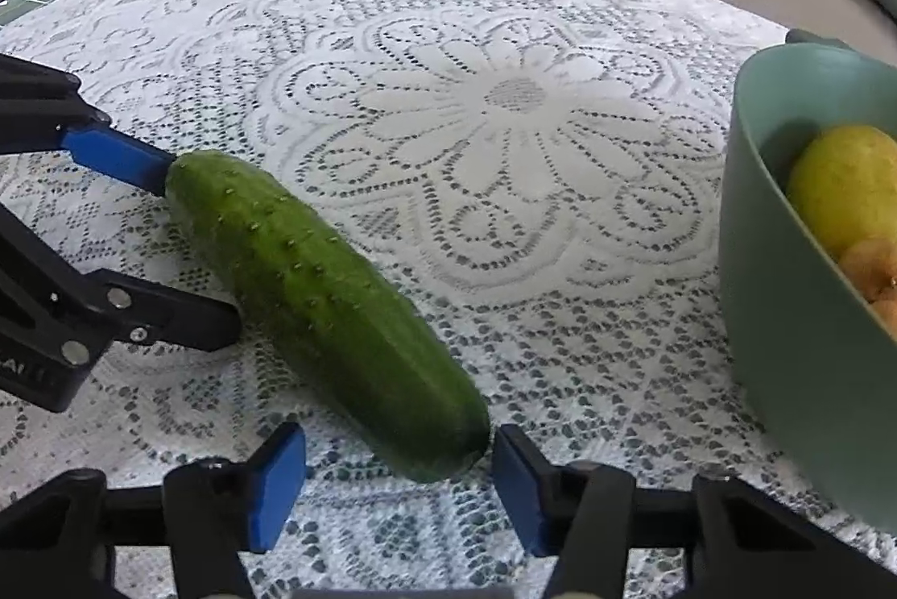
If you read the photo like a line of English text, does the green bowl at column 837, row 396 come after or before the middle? After
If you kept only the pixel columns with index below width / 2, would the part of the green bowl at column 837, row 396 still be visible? No
